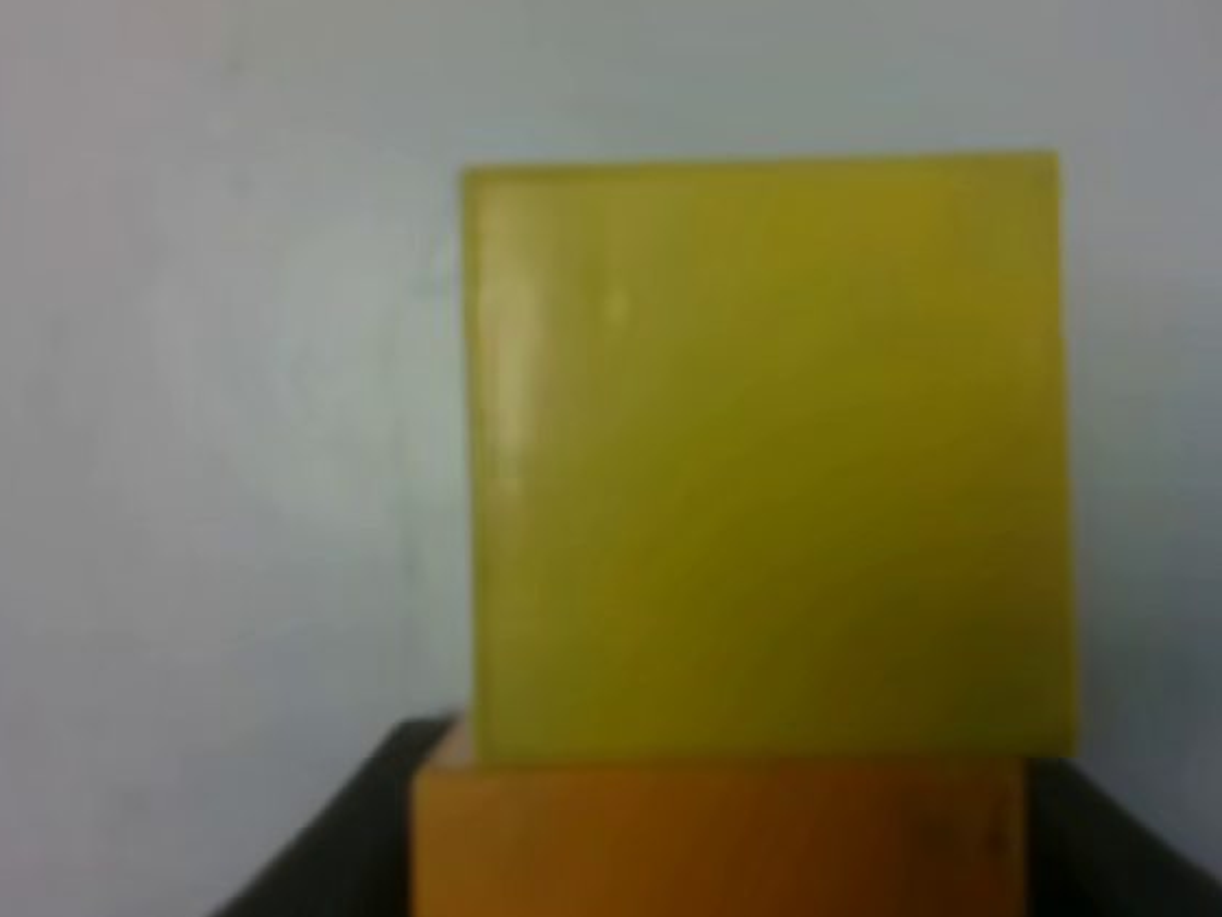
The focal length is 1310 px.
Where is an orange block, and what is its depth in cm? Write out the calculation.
Pixel: (716, 870)
Opposite edges: (413, 862), (1024, 862)
Size in the image = 1024 - 413 = 611 px
Actual size ≈ 4.2 cm
Depth = focal length × actual size / size in the image = 1310 × 4.2 / 611 = 9.0 cm
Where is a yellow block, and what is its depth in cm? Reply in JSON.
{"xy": [771, 455], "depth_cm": 9.3}
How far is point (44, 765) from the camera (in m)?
0.118
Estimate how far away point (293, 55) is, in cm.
12.2
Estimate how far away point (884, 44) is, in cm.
12.4
